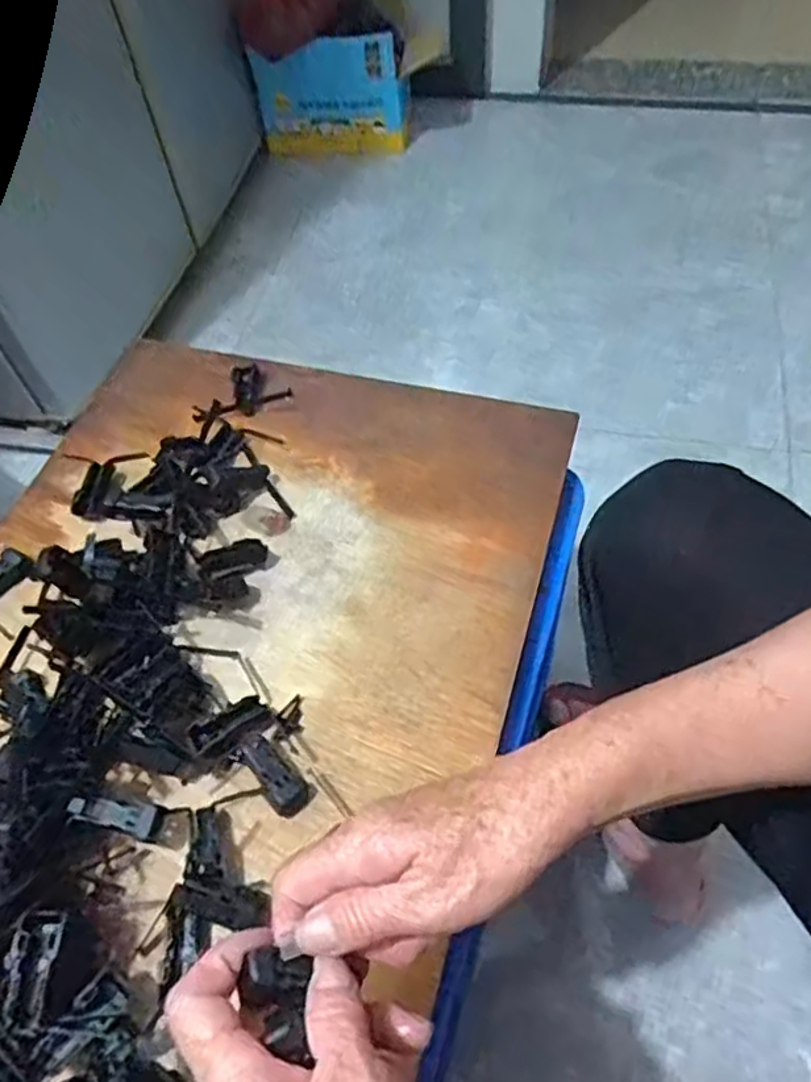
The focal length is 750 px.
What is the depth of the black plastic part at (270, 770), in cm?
43.8
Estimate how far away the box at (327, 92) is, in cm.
140.3
